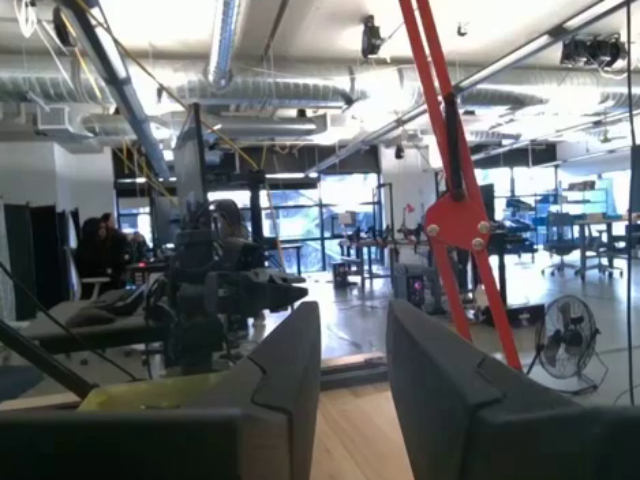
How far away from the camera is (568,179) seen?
5.384m

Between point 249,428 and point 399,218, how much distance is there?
5.818 m

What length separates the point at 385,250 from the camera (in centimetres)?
590.1

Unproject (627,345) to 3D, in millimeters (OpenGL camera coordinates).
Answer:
(2397, -825, -3455)

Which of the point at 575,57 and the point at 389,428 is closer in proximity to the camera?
the point at 389,428

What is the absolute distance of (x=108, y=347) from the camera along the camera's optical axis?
1.129 m

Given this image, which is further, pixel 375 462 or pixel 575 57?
pixel 575 57

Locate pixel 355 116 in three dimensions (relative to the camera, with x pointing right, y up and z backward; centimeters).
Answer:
(42.6, 148.3, -533.5)

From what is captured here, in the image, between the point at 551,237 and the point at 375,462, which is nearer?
the point at 375,462

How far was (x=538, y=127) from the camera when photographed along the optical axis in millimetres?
5446

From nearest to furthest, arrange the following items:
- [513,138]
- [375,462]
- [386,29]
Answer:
1. [375,462]
2. [386,29]
3. [513,138]

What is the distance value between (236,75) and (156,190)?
1.765 m

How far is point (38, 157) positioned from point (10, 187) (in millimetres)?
475

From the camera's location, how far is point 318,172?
18.441ft

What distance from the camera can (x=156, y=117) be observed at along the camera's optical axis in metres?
4.413

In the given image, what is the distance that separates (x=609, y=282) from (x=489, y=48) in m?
3.048

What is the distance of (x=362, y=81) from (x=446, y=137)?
4.440 metres

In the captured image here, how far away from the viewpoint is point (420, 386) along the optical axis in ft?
0.270

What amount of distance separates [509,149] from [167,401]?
18.484 ft

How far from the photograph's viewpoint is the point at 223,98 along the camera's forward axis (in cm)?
432.1

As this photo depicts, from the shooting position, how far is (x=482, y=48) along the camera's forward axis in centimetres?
430.7

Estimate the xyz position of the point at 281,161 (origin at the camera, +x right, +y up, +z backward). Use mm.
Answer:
(-487, 999, -5654)

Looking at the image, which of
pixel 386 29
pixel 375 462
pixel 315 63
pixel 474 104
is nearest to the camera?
pixel 375 462
